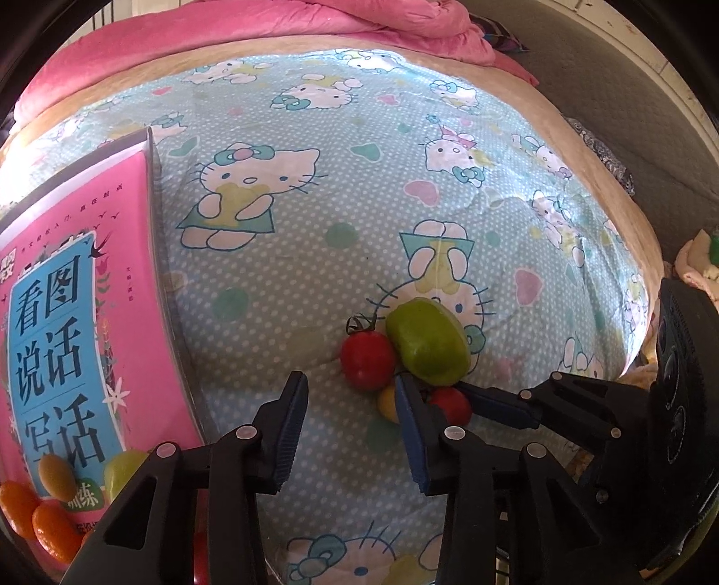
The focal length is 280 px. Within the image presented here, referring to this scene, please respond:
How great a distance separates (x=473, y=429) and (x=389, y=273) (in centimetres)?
11.3

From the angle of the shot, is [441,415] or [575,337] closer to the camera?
[441,415]

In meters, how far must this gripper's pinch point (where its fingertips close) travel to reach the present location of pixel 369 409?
0.024

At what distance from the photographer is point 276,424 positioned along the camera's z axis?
0.279ft

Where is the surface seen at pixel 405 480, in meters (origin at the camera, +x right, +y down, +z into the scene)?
(0.028, 0.094, 0.129)

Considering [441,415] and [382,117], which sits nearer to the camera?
[441,415]

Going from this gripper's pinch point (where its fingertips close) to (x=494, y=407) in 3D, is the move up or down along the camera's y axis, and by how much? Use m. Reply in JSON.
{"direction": "down", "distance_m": 0.021}

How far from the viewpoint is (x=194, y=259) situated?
146 millimetres

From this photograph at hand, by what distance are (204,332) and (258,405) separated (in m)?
0.048

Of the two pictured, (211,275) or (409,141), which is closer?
(211,275)

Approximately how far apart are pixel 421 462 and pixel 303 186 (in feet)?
0.612

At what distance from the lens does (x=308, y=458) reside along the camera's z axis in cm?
12.4

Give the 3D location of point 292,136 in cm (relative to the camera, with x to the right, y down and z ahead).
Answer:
(-5.5, -15.4, 20.9)

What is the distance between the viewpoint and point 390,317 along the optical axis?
0.150m

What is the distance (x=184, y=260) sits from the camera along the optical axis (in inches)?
5.66

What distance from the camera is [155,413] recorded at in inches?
4.13

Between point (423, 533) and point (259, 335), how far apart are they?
14.6 cm

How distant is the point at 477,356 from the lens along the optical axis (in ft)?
0.552

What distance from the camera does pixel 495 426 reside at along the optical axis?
14.9 cm

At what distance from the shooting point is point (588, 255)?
0.821ft

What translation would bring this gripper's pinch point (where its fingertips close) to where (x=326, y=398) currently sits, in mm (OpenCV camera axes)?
(-14, 12, 8)

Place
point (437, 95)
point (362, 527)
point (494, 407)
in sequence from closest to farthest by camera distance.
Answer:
point (362, 527)
point (494, 407)
point (437, 95)

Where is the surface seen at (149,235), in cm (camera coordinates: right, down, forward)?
(-10.8, -3.8, 11.4)

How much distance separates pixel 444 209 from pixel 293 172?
12.5cm

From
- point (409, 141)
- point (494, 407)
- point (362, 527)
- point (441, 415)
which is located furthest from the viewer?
point (409, 141)

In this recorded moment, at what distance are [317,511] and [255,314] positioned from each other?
110mm

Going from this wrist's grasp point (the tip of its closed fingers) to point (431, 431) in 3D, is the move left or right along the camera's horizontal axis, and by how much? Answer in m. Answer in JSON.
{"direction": "right", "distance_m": 0.026}
